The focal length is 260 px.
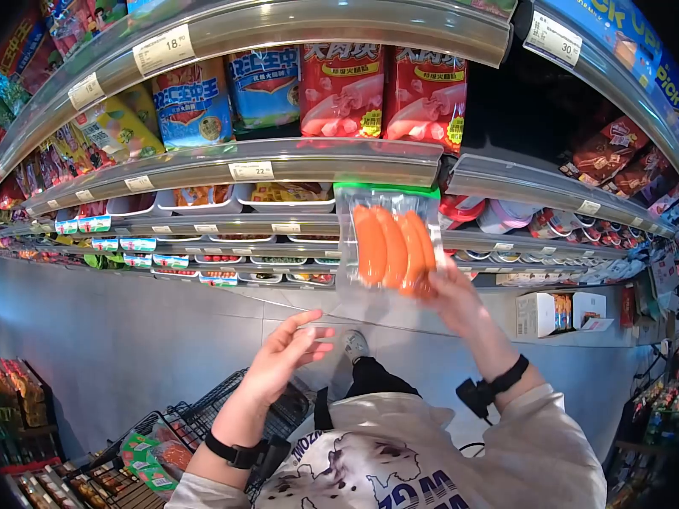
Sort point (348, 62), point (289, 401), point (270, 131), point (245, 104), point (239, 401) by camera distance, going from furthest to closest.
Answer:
point (289, 401) → point (270, 131) → point (245, 104) → point (239, 401) → point (348, 62)

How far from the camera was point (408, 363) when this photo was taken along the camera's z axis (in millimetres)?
1131

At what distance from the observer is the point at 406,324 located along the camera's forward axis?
130.8 centimetres

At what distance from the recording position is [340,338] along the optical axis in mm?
1349

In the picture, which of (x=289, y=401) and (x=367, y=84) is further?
(x=289, y=401)

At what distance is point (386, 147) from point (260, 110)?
183 mm

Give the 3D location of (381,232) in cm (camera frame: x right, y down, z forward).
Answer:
(5.8, -3.0, 35.7)

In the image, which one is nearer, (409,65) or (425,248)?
(409,65)

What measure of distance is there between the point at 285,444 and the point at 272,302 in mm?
1162

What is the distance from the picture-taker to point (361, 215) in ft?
1.232

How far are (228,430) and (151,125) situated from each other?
44.6 centimetres

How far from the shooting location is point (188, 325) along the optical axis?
58.71 inches

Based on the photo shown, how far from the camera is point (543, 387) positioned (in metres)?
0.248

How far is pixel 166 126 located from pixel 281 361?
14.61 inches

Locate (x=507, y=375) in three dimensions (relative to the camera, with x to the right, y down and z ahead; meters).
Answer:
(0.243, 0.173, 0.288)

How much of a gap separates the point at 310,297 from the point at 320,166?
107.6 centimetres

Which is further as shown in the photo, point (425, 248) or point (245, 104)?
point (425, 248)

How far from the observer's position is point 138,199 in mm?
569

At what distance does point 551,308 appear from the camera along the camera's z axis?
1187 millimetres

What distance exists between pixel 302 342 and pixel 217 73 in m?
0.367

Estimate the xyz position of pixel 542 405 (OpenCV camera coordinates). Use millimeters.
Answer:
(275, 202, 226)

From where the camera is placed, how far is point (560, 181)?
307 millimetres

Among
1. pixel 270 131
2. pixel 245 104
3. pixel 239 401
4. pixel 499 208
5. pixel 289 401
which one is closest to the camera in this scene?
pixel 239 401
